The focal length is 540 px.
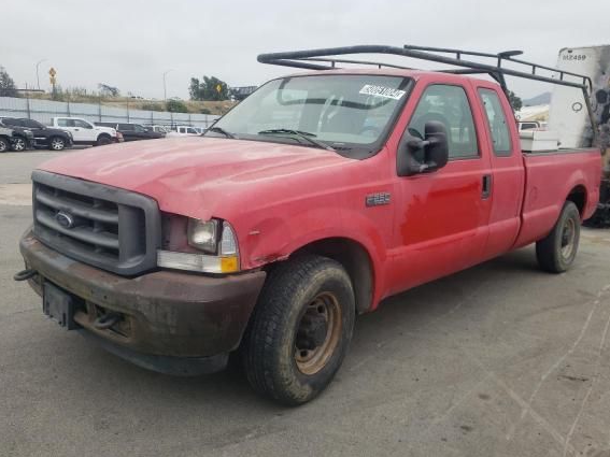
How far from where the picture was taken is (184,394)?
3202 mm

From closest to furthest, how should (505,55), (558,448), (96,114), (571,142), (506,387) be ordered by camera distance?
(558,448)
(506,387)
(505,55)
(571,142)
(96,114)

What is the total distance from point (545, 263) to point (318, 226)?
399 cm

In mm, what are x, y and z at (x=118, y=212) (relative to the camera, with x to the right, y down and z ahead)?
(-901, -79, 2642)

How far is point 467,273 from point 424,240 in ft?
7.84

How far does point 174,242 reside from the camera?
261cm

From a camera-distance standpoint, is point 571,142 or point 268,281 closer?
point 268,281

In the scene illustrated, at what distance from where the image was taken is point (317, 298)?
318cm

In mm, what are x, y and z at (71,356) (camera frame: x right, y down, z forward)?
(-1514, 830, 3557)

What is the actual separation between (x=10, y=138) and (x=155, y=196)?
2491 centimetres

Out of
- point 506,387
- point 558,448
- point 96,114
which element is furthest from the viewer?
point 96,114

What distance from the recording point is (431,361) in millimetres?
3730

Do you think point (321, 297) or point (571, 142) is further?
point (571, 142)

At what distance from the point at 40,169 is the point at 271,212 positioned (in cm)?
167

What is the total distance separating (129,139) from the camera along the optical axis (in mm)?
32145

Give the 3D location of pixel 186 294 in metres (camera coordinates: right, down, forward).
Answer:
(-0.54, 0.30, 2.50)

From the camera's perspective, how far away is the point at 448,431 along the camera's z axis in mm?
2900

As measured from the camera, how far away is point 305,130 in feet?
12.4

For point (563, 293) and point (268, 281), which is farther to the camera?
point (563, 293)

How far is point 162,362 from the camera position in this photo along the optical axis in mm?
2745

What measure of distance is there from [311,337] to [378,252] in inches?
26.5

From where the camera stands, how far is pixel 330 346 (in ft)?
10.8

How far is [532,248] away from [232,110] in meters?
4.70
